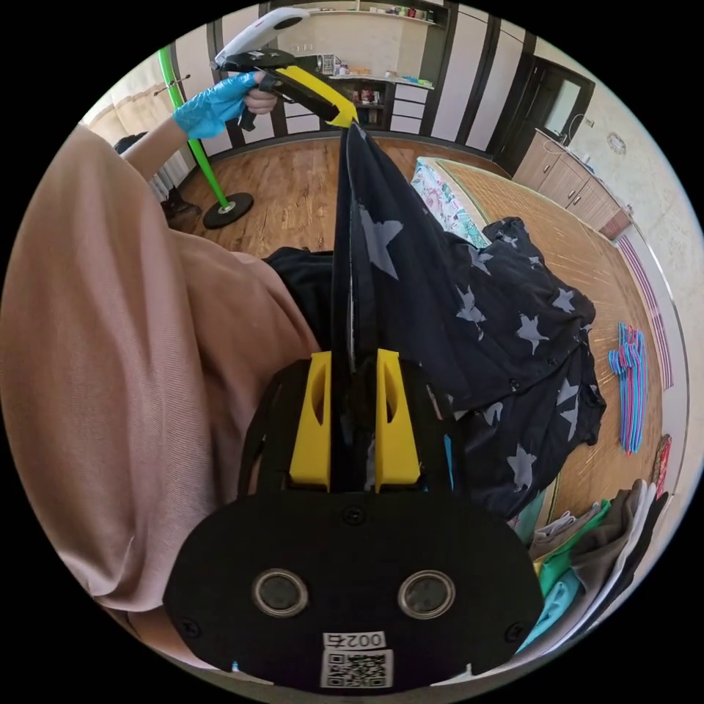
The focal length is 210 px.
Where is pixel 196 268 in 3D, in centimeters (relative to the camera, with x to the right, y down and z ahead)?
(-15.4, -8.8, 15.5)

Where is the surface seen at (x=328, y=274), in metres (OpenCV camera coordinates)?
(-0.038, -0.123, 0.288)

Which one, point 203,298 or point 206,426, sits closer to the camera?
point 206,426

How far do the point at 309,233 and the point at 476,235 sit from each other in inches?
50.18

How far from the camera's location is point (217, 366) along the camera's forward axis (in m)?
0.141

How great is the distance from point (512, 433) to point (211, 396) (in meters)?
0.495

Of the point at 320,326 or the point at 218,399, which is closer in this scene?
the point at 218,399

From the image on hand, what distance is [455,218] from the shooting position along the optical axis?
0.623 m

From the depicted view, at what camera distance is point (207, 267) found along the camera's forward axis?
16.6 centimetres

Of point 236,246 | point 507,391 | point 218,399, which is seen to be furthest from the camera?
point 236,246

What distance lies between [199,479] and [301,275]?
0.275m

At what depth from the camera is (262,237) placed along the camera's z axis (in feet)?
4.596

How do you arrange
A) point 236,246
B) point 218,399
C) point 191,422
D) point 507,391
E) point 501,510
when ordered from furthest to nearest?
point 236,246, point 507,391, point 501,510, point 218,399, point 191,422

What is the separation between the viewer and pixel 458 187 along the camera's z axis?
0.596m

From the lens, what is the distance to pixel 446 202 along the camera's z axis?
2.114 feet

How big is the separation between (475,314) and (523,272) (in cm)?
31.7

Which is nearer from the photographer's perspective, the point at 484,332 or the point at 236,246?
the point at 484,332

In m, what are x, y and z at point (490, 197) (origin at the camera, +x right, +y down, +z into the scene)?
(0.587, -0.687, 0.601)

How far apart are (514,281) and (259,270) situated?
0.614 meters

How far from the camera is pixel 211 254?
0.595 feet

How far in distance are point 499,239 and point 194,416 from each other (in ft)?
2.639

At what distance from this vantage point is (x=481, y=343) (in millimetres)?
361

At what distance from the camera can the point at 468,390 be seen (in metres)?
0.330
